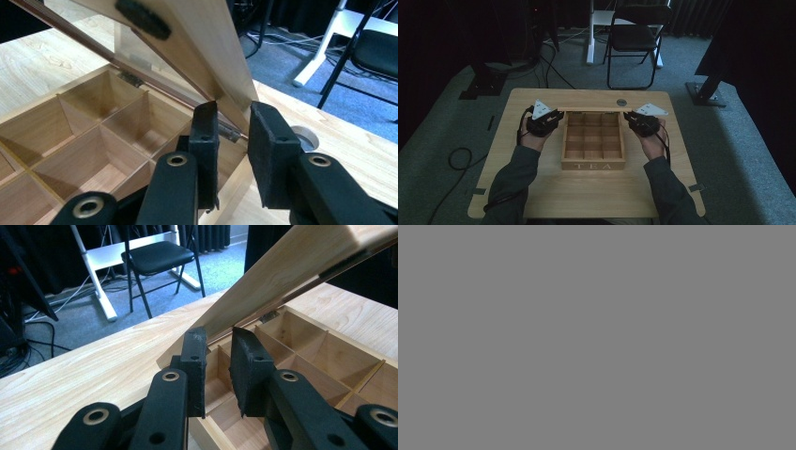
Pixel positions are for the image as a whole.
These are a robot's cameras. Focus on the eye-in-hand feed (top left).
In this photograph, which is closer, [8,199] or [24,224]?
[8,199]

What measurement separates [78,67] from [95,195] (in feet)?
1.437

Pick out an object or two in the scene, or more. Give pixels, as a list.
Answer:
- lid [196, 39]

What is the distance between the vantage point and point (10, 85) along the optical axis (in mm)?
394

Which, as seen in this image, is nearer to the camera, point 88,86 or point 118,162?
point 118,162

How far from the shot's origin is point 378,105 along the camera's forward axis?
1.391m

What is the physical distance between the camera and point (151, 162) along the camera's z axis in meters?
0.223

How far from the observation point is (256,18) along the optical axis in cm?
189.1

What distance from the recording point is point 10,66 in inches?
16.97

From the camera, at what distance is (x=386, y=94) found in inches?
58.76

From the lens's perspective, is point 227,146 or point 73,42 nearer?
point 227,146

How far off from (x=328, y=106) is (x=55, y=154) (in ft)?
4.672

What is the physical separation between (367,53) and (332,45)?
3.174ft

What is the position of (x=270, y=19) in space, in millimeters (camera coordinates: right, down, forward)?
(602, -776, 2025)

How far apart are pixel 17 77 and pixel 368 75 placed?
1933mm

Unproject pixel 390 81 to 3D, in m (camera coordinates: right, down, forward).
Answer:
(1.289, -0.205, 1.588)

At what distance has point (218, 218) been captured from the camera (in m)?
0.192

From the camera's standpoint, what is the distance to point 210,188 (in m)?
0.080
